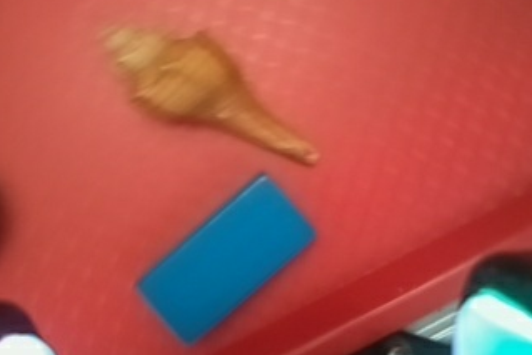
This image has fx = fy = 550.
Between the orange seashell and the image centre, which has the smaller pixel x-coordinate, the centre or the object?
the object

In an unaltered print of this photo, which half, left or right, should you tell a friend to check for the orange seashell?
left

